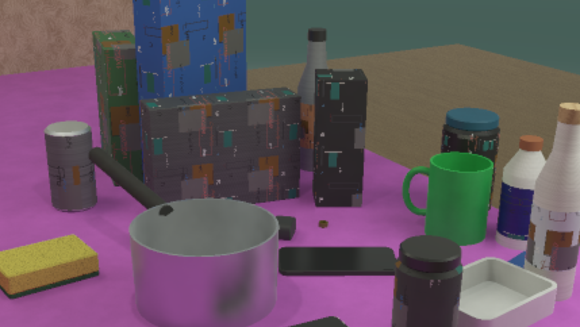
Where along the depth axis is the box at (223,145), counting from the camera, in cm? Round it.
124 centimeters
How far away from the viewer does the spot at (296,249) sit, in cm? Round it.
112 centimeters
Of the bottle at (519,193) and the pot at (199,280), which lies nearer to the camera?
The pot
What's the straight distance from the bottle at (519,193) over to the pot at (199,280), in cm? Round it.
46 centimeters
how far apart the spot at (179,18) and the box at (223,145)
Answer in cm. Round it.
20 centimeters
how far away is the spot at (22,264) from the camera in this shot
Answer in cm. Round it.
101 centimeters
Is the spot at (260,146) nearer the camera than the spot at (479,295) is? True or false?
False
